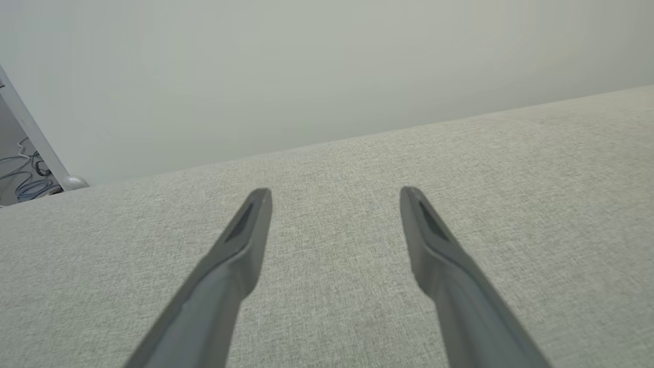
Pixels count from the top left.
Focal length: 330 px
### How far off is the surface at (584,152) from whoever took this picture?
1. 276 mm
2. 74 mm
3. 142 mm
1. 276 mm

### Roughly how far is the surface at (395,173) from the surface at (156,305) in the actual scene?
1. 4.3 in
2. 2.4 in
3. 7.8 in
3. 7.8 in

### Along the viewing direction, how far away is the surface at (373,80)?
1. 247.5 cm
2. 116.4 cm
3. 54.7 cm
3. 54.7 cm

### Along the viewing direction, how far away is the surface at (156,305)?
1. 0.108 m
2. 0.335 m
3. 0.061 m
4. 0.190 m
4. 0.190 m

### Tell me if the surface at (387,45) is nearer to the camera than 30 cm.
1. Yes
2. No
2. No

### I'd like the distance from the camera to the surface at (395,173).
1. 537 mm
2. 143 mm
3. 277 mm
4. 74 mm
3. 277 mm

